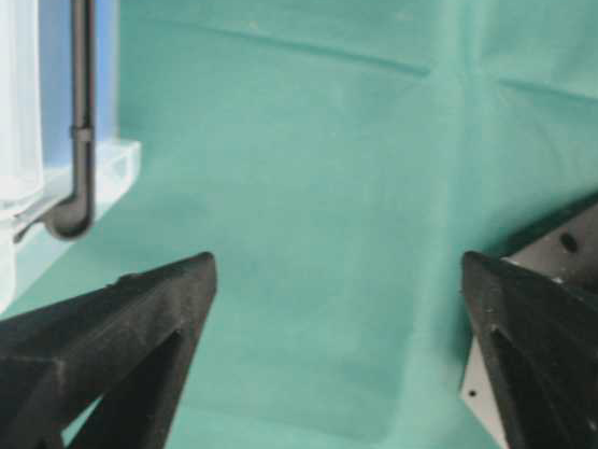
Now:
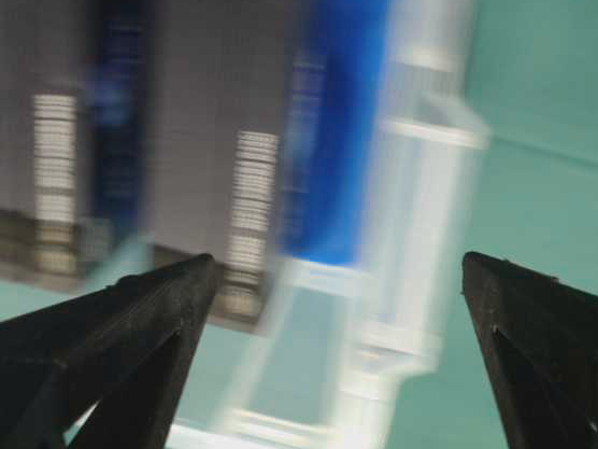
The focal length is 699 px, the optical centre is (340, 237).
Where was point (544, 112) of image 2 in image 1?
[263, 10]
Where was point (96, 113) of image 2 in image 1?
out of view
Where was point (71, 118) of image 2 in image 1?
out of view
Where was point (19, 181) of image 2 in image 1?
out of view
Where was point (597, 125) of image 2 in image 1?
[315, 19]
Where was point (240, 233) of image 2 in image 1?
out of view
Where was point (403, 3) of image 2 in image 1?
out of view
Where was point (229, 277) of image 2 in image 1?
out of view
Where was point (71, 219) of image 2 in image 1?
out of view
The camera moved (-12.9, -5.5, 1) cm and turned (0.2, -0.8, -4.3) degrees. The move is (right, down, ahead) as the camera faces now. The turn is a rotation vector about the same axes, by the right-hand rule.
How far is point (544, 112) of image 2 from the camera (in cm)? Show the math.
In image 1: (263, 10)
Lens distortion: small
Without the rotation = (263, 10) rotated by (-0.2, 0.8, 4.3) degrees = (290, 8)
Shift in x = 290 - 544 = -254 px
Pixels from centre = 290 - 340 = -50 px
Depth = (focal length × move right - pixels from centre × move ahead) / shift = (699 × (-12.9) - (-50) × 1) / (-254) = (-9017.1 - (-50)) / (-254) = -8967.1 / (-254) = 35.3 cm
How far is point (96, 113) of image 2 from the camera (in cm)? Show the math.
In image 1: out of view, so can't triangulate
Depth by eye ≈ 27.0 cm
